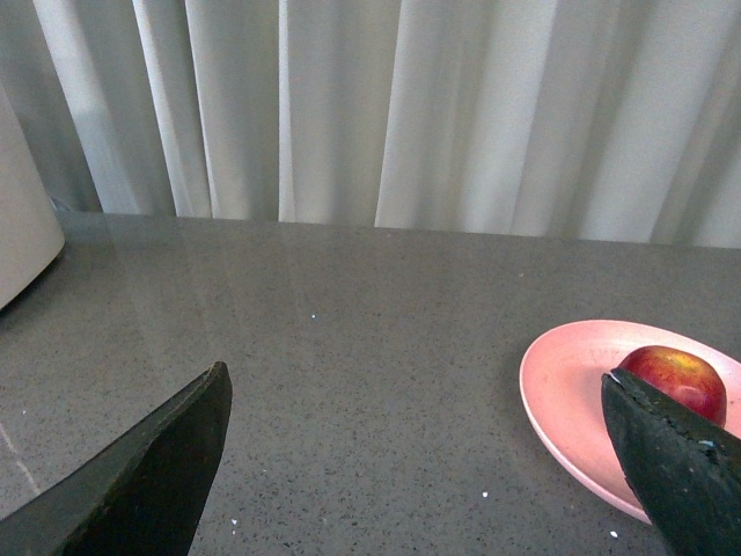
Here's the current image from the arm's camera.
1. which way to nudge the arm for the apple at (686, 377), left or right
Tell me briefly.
Confirmed: right.
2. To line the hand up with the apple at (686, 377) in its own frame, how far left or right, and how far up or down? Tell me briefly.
Move 0.232 meters right and 0.165 meters down.
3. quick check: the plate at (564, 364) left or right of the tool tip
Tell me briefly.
The answer is right.
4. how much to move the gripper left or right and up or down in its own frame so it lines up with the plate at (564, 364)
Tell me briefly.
The gripper should go 0.184 meters right and 0.227 meters down.
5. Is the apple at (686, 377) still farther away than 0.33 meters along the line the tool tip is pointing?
no
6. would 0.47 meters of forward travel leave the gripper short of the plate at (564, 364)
no
